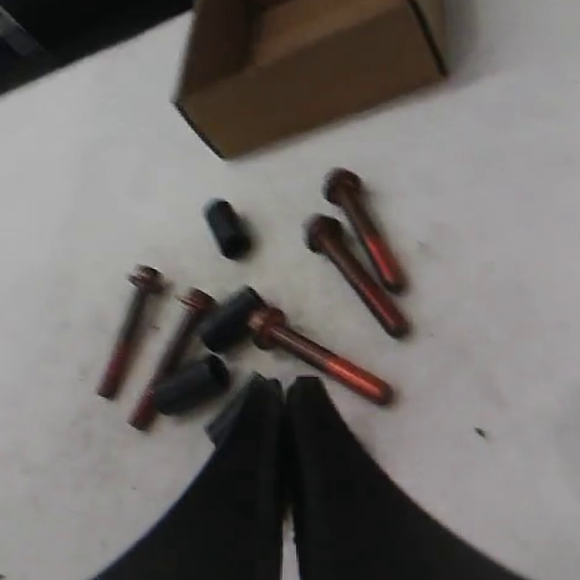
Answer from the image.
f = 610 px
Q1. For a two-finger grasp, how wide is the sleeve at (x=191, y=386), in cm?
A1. 2.0 cm.

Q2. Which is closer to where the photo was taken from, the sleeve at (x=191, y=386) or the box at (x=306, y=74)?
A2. The sleeve.

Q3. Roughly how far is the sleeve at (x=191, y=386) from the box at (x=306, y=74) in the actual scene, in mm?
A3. 175 mm.

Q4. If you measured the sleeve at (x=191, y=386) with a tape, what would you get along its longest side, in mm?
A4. 39 mm.

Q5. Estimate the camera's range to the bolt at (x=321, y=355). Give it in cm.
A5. 26.1 cm.

